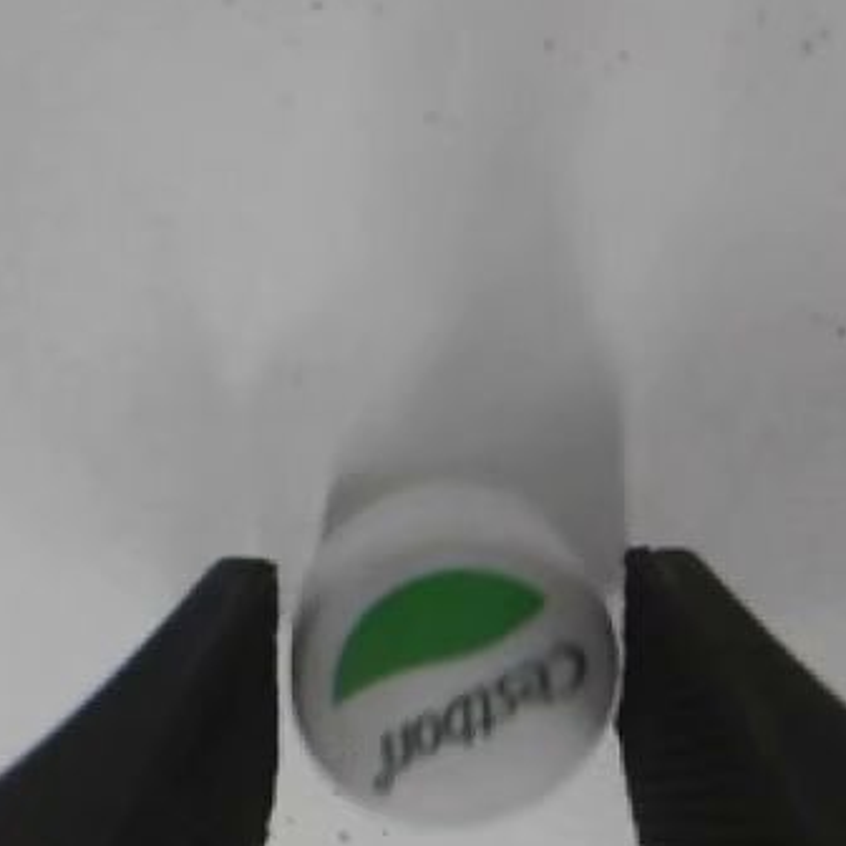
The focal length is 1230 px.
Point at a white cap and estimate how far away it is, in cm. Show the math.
Location: (456, 688)
Edges: (455, 482), (455, 824)
Apparent size = 824 − 482 = 342 px
True size ≈ 3.1 cm
Distance = focal length × true size ÷ apparent size = 1230 × 3.1 ÷ 342 = 11.1 cm
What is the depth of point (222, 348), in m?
0.12
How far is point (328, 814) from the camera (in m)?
0.13
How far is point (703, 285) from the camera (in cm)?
11.4
